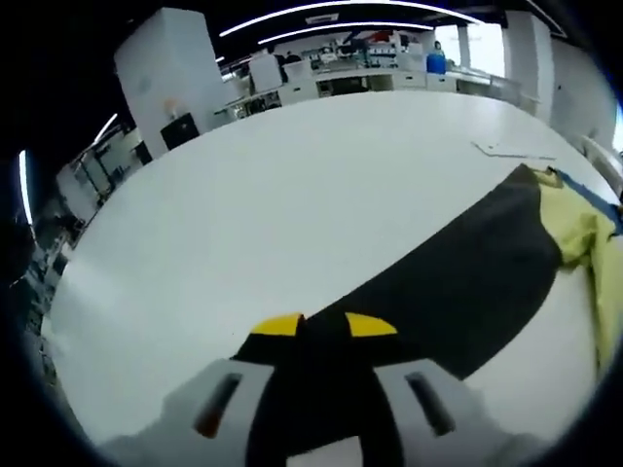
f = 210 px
Say the depth of the surface at 186,202. In centimetres, please. Answer in JSON. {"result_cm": 32.3}
Work out whether the surface at 266,59 or the surface at 148,169 is the more distant one. Answer in JSON. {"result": "surface at 266,59"}
I'd like to know the distance between the surface at 266,59 and the surface at 222,342. In centimetres, please. Answer in JSON. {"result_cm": 231.6}
distance from camera to the surface at 291,140, in centimetres? Answer in JSON. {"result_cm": 40.7}
Is the camera more than 63 centimetres away from the surface at 254,65? Answer in JSON. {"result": true}
